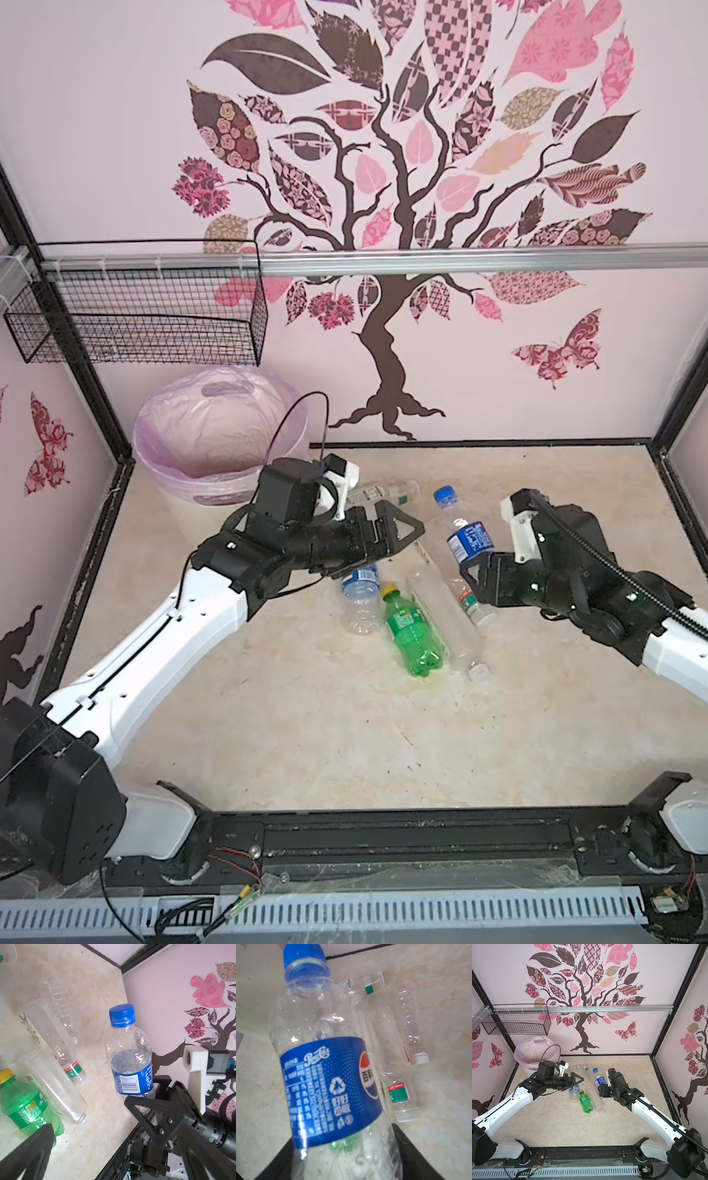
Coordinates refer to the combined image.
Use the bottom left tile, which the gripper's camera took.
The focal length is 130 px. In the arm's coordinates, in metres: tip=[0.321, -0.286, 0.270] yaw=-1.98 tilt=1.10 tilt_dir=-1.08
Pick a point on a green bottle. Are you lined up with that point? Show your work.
Green bottle: at (26, 1103)
Spot straight below the gripper: (16, 1115)
Gap right in the picture ≈ 0.008 m
Gap up in the picture ≈ 0.017 m
Picture right, in the arm's axes = (cos(yaw), sin(yaw)) = (cos(-1.98), sin(-1.98)) = (-0.398, -0.917)
Picture up, in the arm's axes = (-sin(yaw), cos(yaw)) = (0.917, -0.398)
Move = gap right · picture right + gap up · picture up = 0.008 · (-0.398, -0.917) + 0.017 · (0.917, -0.398) = (0.012, -0.014) m
New position = tip + move = (0.321, -0.286) + (0.012, -0.014) = (0.333, -0.300) m
Distance to move = √(0.012² + (-0.014)²) = 0.018 m
Lined up (within 0.02 m)? 0.018 < 0.02, so yes
